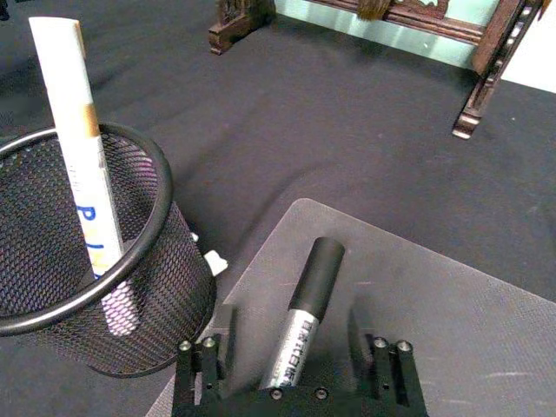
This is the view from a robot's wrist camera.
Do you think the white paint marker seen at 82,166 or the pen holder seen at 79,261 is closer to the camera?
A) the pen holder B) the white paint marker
B
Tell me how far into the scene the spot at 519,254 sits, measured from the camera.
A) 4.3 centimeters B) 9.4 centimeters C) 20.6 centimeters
C
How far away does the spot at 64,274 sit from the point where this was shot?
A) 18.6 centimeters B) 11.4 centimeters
A
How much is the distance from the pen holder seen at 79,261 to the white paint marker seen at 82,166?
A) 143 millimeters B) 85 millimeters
B
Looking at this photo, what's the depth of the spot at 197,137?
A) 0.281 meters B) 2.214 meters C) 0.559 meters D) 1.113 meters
A
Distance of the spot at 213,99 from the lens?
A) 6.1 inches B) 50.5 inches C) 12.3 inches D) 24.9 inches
C
